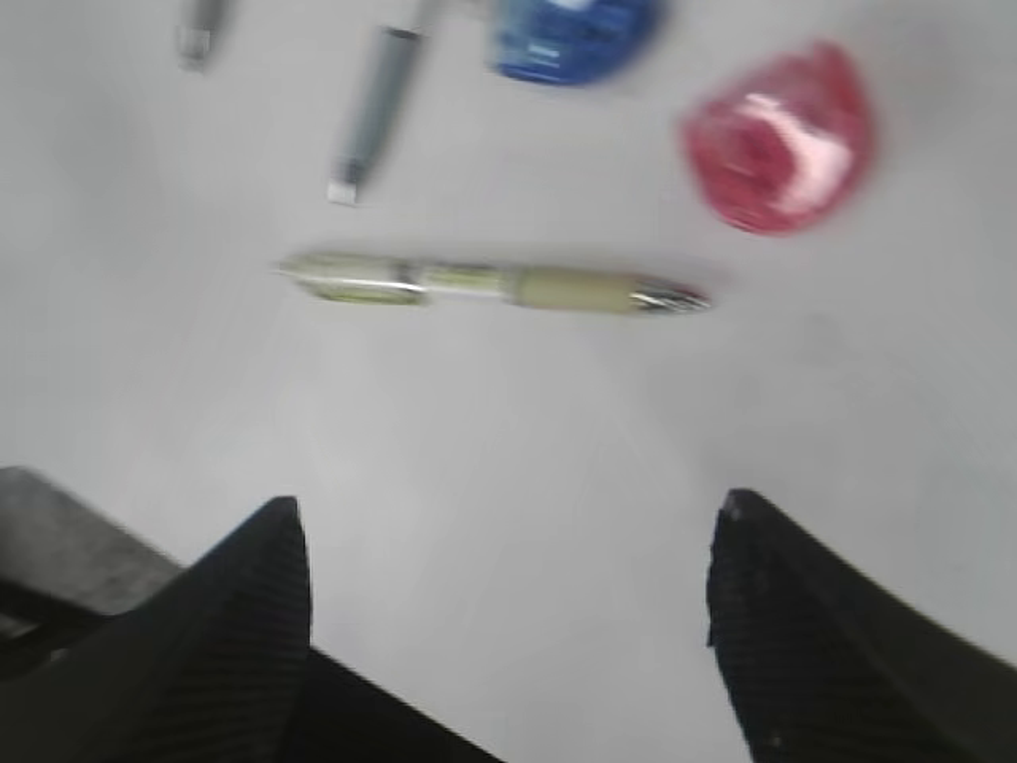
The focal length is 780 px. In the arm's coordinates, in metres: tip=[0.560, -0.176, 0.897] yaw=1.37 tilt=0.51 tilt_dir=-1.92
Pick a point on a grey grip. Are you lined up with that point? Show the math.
Grey grip: pixel (401, 43)
Spot straight below the gripper: (691, 323)
Error right in the picture ≈ -0.091 m
Error up in the picture ≈ 0.070 m
Picture right, in the arm's axes = (cos(yaw), sin(yaw)) = (cos(1.37), sin(1.37)) = (0.199, 0.980)
Picture up, in the arm's axes = (-sin(yaw), cos(yaw)) = (-0.980, 0.199)
Move = error right × picture right + error up × picture up = -0.091 × (0.199, 0.980) + 0.070 × (-0.980, 0.199) = (-0.087, -0.075) m
Goal = tip + move = (0.560, -0.176) + (-0.087, -0.075) = (0.473, -0.251) m
Distance to move = √((-0.087)² + (-0.075)²) = 0.115 m
Lined up (within 0.02 m)? 0.115 ≥ 0.02, so no
